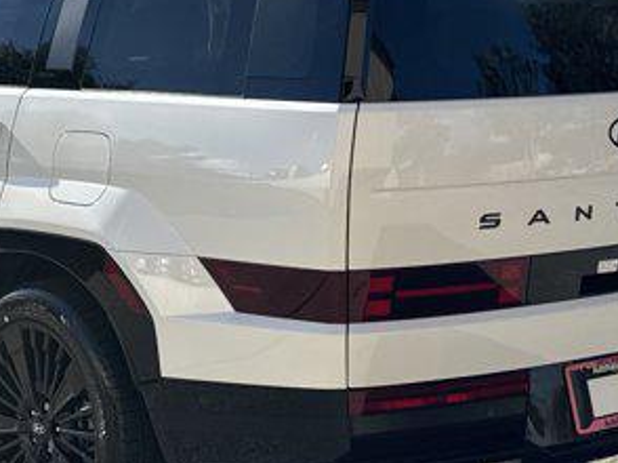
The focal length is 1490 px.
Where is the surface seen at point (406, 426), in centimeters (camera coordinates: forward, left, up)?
(359, -23, -46)

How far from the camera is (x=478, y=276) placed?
3.61 meters

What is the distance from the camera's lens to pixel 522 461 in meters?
3.74

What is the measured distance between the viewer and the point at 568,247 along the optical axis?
3.75m

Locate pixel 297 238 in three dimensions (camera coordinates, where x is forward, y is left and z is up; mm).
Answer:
(3481, 27, -17)

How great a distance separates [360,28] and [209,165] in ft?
1.61

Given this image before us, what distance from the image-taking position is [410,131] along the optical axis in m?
3.49

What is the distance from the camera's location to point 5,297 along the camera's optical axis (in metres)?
4.10

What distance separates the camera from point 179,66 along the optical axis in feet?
12.5

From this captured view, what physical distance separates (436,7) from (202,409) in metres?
1.14

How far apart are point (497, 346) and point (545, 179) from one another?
0.42 metres

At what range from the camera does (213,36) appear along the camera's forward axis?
3766 mm

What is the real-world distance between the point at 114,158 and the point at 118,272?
29 centimetres

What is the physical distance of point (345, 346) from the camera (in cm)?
349

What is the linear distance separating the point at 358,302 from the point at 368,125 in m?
0.41

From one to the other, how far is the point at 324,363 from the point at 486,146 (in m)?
0.64

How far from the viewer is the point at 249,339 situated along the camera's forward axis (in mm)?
3586

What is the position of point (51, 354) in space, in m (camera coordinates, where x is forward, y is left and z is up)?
(4.04, 0.70, -0.34)
